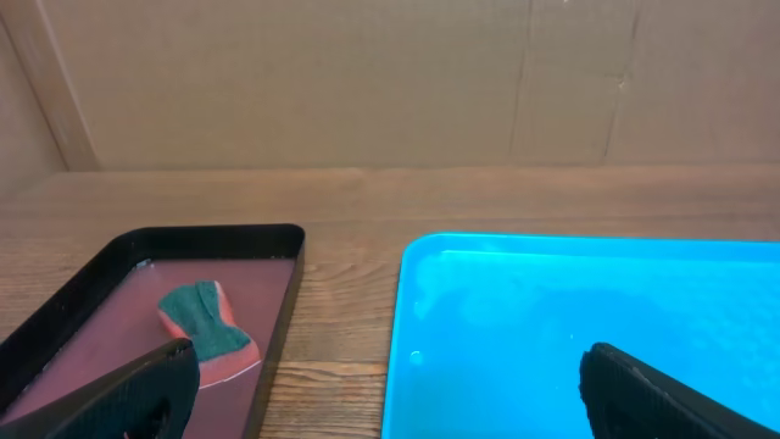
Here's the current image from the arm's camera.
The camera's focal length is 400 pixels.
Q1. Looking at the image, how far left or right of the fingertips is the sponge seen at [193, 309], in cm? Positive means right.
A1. -15.4

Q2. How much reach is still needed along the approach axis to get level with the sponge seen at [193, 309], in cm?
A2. 17.3

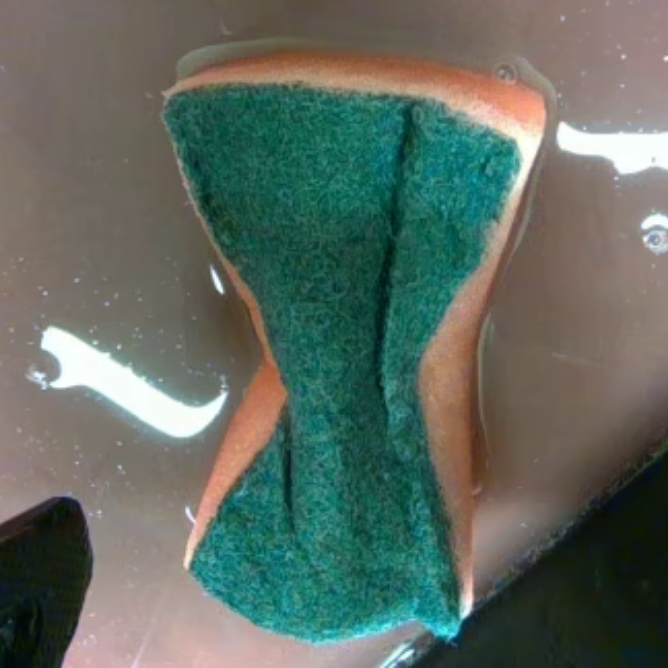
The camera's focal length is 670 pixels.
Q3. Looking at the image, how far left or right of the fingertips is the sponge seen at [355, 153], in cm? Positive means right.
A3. -0.7

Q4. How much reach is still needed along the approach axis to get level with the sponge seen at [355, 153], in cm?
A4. 1.6

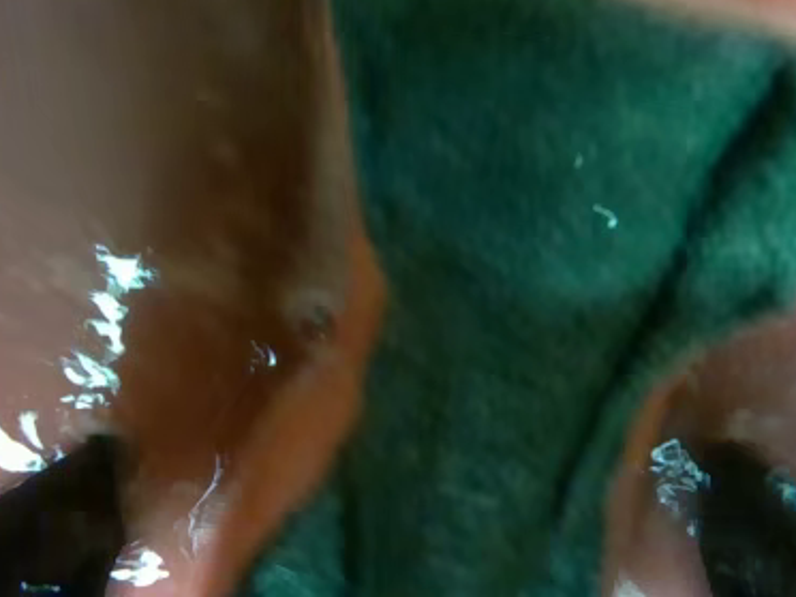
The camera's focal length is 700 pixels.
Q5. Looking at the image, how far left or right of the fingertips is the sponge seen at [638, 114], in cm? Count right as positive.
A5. 2.2

